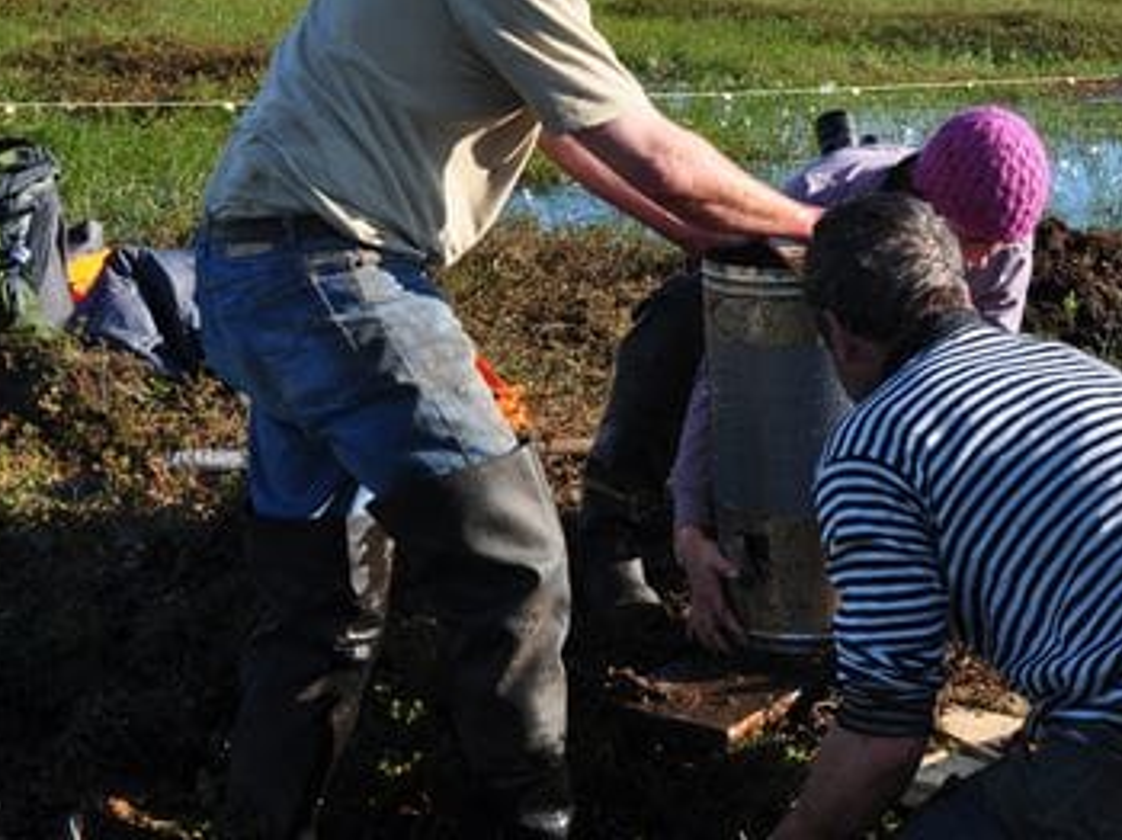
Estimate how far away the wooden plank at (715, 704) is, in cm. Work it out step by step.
Edges: (603, 691), (802, 698)
Actual span ≈ 40.2 cm
Apparent span = √((802 − 603)² + (698 − 691)²) = 199 px
Focal length ≈ 2090 px
Distance = focal length × actual span ÷ apparent span = 2090 × 40.2 ÷ 199 = 422.2 cm
